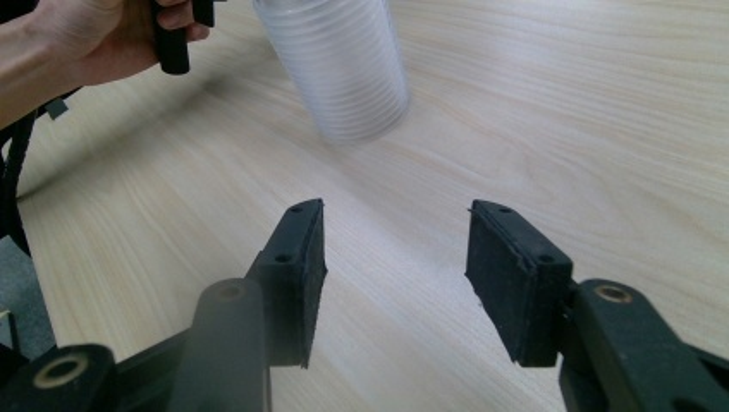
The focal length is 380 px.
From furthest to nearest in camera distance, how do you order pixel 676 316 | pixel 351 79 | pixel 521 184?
pixel 351 79 > pixel 521 184 > pixel 676 316

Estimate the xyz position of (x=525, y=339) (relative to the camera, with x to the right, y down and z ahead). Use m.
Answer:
(0.033, 0.027, 0.076)

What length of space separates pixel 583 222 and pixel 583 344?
0.405ft

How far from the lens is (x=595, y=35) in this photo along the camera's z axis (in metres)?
0.24

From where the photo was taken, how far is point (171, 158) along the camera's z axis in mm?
302

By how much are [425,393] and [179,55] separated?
31.3cm

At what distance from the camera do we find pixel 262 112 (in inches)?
11.87

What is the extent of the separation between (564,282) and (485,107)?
18.1 cm

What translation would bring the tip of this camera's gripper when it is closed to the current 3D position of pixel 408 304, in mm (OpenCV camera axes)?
(12, 39, 60)

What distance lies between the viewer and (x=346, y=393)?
158 mm

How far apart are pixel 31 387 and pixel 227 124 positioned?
0.28 m

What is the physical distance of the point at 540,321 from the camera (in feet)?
0.24

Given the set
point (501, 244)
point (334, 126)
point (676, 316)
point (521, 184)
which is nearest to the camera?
point (501, 244)

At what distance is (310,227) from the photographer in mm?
91

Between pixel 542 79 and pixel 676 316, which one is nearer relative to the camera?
pixel 676 316

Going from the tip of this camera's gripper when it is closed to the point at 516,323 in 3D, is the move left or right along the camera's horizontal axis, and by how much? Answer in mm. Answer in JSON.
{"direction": "right", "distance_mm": 23}

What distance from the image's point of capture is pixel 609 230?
164 mm

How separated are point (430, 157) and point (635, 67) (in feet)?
0.42

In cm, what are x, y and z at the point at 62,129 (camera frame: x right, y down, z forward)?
(-32.7, -8.3, 40.3)

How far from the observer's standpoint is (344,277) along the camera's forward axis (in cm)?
19.1

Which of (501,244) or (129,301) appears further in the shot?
(129,301)

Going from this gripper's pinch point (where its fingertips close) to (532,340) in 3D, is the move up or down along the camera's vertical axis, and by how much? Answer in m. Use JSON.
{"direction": "down", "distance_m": 0.021}

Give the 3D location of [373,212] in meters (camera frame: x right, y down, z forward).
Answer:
(0.006, 0.004, 0.210)

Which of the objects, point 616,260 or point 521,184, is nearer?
point 616,260

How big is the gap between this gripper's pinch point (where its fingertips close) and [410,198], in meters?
0.10

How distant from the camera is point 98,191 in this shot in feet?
1.01

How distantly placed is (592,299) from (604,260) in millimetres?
112
